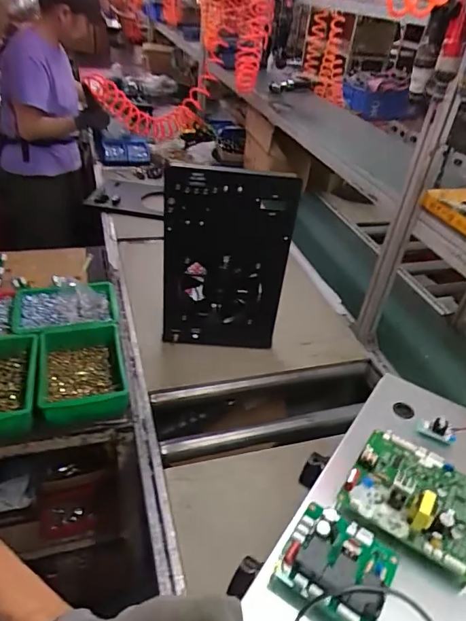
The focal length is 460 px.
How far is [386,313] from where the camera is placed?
4.498 feet

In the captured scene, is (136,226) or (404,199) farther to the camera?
(136,226)

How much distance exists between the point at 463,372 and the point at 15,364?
1.195 meters

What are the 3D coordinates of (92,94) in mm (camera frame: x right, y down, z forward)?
(-471, -724, 1528)

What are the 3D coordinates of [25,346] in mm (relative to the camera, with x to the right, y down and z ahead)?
(-474, 83, 1039)

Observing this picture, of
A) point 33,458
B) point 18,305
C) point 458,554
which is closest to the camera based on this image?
point 458,554

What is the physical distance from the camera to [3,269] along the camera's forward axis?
1.268m

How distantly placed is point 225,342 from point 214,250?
269 mm

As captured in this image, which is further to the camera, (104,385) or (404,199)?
(404,199)

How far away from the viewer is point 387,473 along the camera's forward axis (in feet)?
1.769

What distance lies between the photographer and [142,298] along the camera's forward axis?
139.9 cm

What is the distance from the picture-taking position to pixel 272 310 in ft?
3.747

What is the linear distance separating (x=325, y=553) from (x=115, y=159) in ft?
6.765

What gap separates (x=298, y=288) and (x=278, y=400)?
0.354 m

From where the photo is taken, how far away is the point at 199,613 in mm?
294

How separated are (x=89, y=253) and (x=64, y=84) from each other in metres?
0.673

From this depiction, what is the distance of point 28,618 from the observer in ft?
1.074

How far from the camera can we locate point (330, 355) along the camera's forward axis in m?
1.266

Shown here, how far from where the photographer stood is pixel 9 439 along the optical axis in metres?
0.899

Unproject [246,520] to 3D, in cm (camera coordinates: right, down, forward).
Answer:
(2.4, 38.6, 83.6)

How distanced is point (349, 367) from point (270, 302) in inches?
11.82

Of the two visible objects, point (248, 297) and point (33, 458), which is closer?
point (248, 297)

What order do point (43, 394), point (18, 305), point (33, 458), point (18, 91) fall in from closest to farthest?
point (43, 394), point (18, 305), point (33, 458), point (18, 91)
